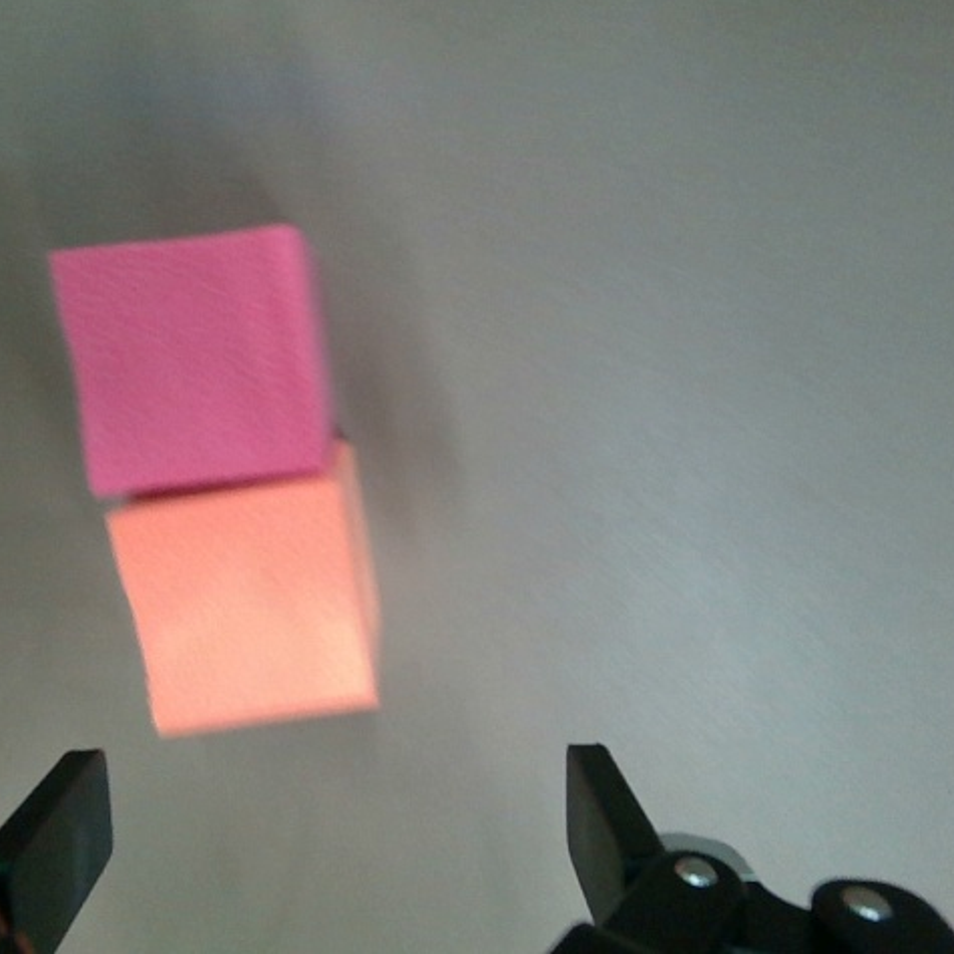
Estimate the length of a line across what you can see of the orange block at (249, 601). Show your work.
Real size ~ 6.1 cm
Edges: (230, 491), (270, 722)
Apparent size = sqrt((270 - 230)**2 + (722 - 491)**2) = 234 px
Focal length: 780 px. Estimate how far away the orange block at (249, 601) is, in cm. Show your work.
Distance from the camera = focal length * real size / apparent size = 780 * 6.1 / 234 = 20.3 cm
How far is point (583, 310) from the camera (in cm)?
23.9
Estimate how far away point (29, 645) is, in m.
0.274
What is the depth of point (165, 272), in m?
0.189
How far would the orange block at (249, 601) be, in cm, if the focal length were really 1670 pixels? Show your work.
Distance from the camera = focal length * real size / apparent size = 1670 * 6.1 / 234 = 43.5 cm
